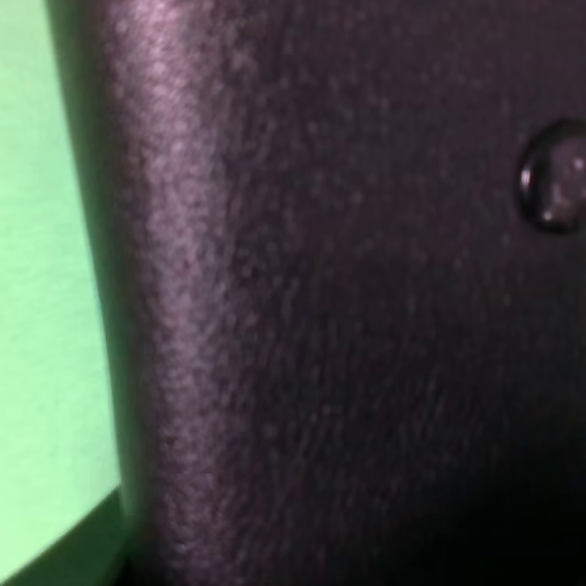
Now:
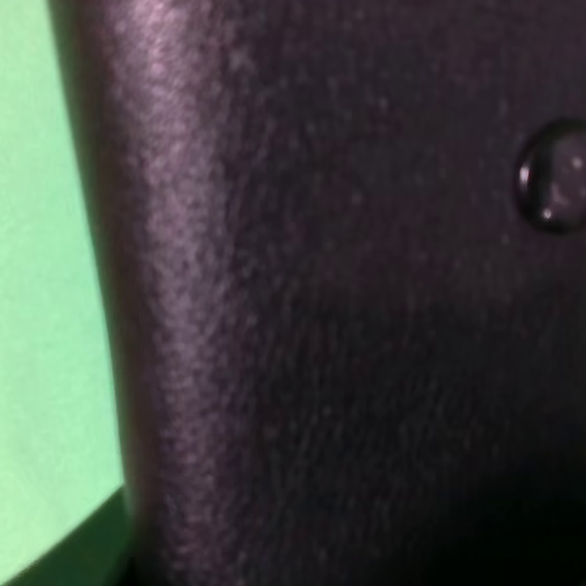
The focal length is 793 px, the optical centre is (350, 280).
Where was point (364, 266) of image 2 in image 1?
moved
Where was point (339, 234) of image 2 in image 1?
moved
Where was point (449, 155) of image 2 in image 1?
moved
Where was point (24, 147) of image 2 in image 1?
out of view
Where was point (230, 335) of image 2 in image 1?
moved
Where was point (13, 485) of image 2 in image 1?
out of view
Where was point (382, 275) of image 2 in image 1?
moved
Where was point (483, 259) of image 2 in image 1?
moved
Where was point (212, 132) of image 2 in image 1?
moved
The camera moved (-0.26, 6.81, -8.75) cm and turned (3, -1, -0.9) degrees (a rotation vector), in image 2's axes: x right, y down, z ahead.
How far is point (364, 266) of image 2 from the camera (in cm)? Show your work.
Match in image 1: it moved, so can't triangulate
Estimated depth ~ 6.6 cm
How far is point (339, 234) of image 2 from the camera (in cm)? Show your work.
Match in image 1: it moved, so can't triangulate
Estimated depth ~ 6.5 cm
